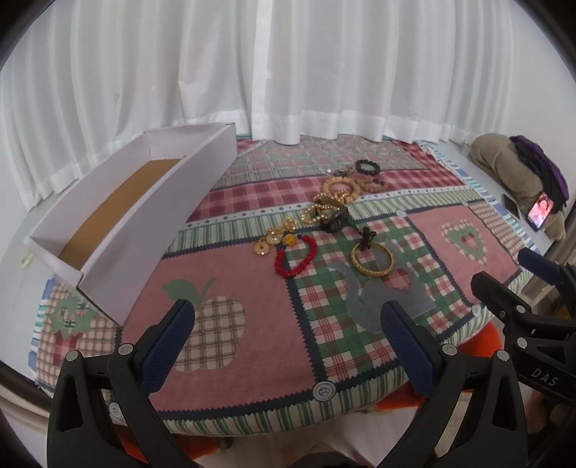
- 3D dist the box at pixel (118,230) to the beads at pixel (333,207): 328 mm
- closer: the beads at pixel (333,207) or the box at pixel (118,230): the box
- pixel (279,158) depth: 545 mm
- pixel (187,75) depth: 461 mm
